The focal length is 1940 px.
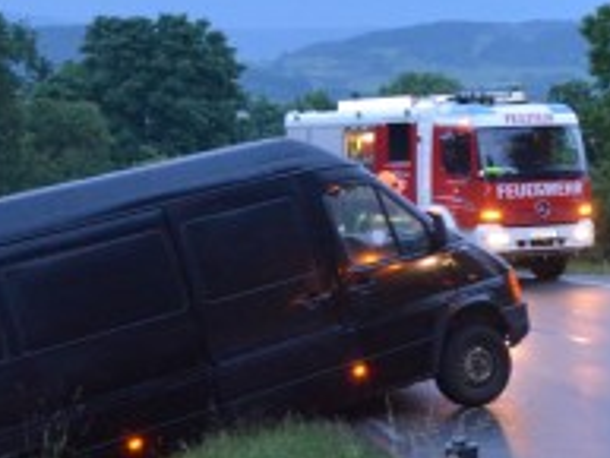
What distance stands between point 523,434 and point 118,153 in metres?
64.6

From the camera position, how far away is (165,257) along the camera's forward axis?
1319cm

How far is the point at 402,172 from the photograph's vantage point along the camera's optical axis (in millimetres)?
31739

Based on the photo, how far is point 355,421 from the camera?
1522 centimetres

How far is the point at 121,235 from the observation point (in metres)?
13.0

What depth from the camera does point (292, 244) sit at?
14.0 metres

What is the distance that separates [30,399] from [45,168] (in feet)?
136

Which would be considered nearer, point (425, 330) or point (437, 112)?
point (425, 330)

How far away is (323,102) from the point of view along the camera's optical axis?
240ft

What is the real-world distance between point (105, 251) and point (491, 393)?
398cm

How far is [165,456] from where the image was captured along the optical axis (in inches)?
515

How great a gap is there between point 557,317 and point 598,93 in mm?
31248

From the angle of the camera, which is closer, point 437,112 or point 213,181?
point 213,181

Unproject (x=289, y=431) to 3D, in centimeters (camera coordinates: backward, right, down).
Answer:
(-1323, -10, 138)

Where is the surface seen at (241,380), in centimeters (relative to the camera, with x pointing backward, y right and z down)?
(-1357, -43, 106)

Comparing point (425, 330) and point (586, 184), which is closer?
point (425, 330)

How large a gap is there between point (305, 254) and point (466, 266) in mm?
1959

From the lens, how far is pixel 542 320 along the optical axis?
23754mm

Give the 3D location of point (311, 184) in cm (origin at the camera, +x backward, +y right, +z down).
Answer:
(-1427, 5, -32)

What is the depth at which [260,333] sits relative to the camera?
13770 mm

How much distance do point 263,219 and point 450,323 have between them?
85.9 inches
